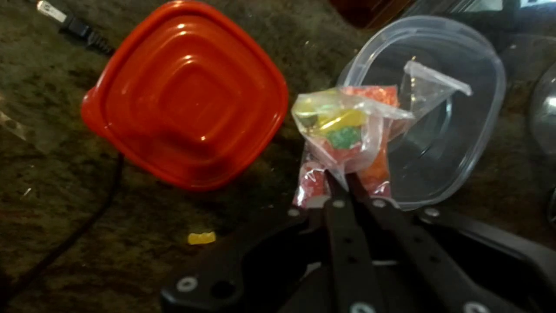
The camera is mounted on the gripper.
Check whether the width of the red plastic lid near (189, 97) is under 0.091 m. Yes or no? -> No
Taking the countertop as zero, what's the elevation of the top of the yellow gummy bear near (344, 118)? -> 0.189 m
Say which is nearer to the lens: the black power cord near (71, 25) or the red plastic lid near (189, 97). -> The black power cord
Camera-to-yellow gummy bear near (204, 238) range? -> 0.362 m
